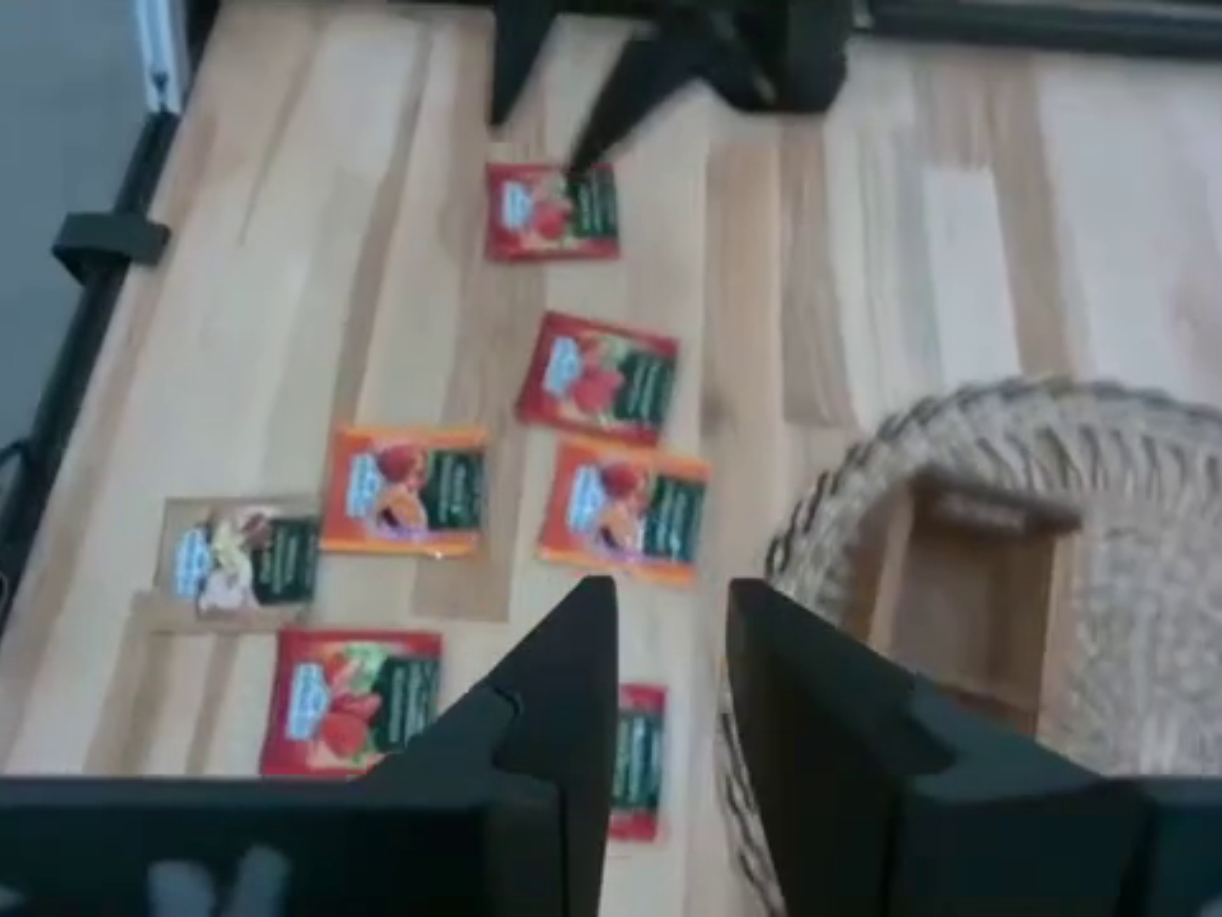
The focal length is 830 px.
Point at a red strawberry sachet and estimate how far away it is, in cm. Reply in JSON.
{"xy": [355, 676], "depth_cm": 37.3}
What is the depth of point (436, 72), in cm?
51.6
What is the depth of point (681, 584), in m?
0.40
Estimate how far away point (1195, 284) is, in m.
0.47
